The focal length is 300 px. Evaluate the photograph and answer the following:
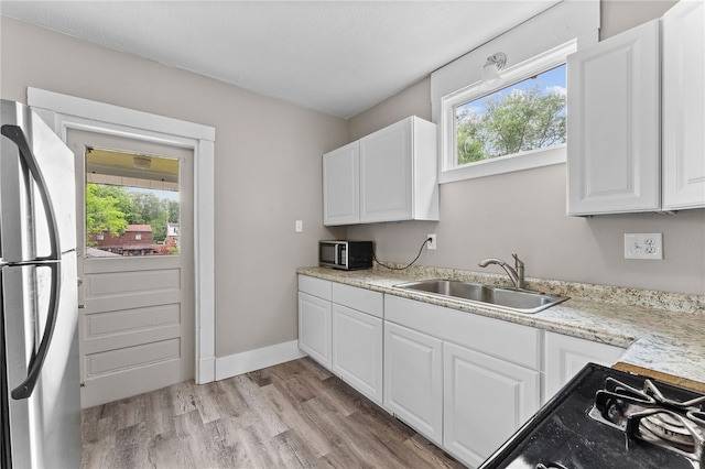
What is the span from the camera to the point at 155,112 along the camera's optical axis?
224cm

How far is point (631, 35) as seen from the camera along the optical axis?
121 centimetres

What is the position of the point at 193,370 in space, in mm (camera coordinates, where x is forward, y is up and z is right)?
(2492, -1123, -1314)

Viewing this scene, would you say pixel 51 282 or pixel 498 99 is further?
pixel 498 99

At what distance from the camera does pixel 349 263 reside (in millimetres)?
2693

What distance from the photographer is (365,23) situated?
1.82 meters

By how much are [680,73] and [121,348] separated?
3392 millimetres

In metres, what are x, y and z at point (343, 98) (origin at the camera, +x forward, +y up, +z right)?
(2.83, 1.27, -0.09)

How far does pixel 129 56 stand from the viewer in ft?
7.00

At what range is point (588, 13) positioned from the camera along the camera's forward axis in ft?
5.13

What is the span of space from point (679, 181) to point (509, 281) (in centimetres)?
94

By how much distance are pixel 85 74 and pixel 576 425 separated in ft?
9.71

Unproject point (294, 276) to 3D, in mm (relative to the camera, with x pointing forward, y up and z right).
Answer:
(2926, -411, -561)

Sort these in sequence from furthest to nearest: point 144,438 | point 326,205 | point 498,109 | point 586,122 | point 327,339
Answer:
1. point 326,205
2. point 327,339
3. point 498,109
4. point 144,438
5. point 586,122

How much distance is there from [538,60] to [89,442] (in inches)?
136

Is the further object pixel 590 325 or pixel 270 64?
pixel 270 64

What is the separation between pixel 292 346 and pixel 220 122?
2099mm

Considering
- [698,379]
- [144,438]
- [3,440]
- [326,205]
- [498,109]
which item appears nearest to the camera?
[698,379]

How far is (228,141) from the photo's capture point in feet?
8.39

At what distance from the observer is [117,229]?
2.20 meters

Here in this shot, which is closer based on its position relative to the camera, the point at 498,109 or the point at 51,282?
the point at 51,282

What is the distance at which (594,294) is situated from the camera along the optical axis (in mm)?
1547

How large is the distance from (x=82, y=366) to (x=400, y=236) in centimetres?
250
